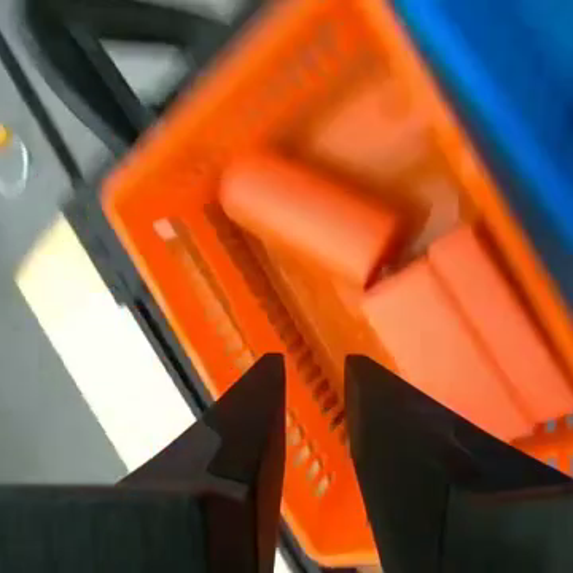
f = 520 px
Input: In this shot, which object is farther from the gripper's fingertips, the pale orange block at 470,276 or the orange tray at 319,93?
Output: The orange tray
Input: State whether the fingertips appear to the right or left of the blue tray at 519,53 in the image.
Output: Left
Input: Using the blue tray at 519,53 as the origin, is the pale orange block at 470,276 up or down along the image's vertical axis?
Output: Down
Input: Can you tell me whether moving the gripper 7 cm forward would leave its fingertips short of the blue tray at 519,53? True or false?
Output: False
